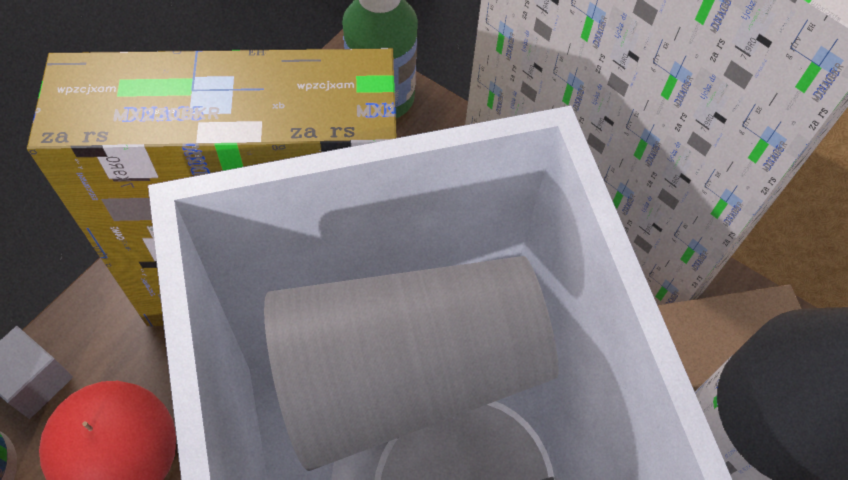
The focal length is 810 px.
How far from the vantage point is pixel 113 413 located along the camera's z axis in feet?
1.521

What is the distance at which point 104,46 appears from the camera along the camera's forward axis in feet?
6.189

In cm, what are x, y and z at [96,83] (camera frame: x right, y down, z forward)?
(-16.0, -7.7, 39.7)

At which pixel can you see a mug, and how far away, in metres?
(456, 451), 0.474 metres

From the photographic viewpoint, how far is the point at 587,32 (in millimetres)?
429

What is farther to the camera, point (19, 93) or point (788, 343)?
point (19, 93)

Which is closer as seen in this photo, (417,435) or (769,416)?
(769,416)

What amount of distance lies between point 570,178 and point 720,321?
0.184 metres

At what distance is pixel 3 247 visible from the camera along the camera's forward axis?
162.5 cm

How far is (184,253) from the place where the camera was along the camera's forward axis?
356mm

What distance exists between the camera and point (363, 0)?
564mm

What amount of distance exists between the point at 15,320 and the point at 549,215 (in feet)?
4.648

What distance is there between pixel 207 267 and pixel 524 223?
17.7cm

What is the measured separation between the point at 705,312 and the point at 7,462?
44.3 cm

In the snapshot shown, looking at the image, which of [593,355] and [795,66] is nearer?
[795,66]

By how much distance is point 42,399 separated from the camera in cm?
52.8

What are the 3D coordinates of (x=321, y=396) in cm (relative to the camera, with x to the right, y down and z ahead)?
(-4.0, 6.1, 31.6)

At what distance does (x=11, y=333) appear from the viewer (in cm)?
51.9
